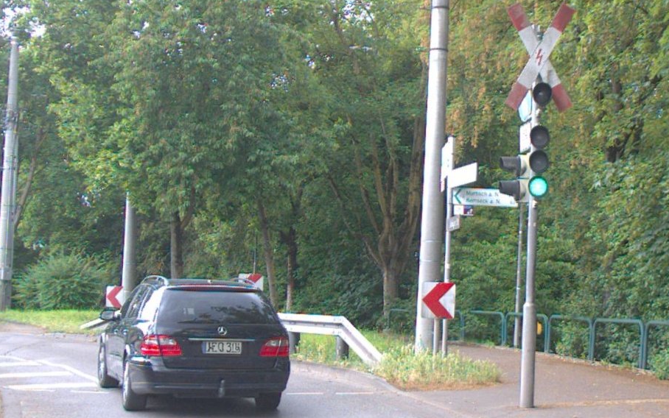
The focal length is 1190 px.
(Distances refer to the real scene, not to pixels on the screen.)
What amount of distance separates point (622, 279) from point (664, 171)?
17.1ft

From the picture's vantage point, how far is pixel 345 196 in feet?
147

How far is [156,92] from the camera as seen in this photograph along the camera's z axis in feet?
90.0

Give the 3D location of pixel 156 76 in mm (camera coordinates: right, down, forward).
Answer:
(-4010, -2836, 27653)

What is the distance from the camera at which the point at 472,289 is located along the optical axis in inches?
1261

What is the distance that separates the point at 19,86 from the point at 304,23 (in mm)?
21222

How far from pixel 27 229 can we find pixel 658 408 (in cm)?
4890

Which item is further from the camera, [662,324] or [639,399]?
[662,324]

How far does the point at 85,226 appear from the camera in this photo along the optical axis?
5826 cm

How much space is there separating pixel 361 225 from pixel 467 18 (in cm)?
1907

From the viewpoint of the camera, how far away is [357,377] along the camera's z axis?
691 inches

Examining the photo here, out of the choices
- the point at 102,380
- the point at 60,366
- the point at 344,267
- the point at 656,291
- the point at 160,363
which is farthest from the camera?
the point at 344,267

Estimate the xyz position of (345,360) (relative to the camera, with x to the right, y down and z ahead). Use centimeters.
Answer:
(17, 231, 1901)

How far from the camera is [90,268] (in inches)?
1898

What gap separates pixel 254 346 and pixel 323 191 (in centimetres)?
2972

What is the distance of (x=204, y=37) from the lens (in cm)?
2808

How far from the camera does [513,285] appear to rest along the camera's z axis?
1380 inches

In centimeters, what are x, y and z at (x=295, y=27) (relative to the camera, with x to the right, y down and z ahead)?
(-103, -475, 3337)

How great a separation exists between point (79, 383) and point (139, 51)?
12444mm

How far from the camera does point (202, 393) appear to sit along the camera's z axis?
12.6 m

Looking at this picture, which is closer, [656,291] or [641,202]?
[641,202]

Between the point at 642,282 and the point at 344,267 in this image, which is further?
the point at 344,267

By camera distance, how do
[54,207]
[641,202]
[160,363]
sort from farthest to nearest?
1. [54,207]
2. [641,202]
3. [160,363]
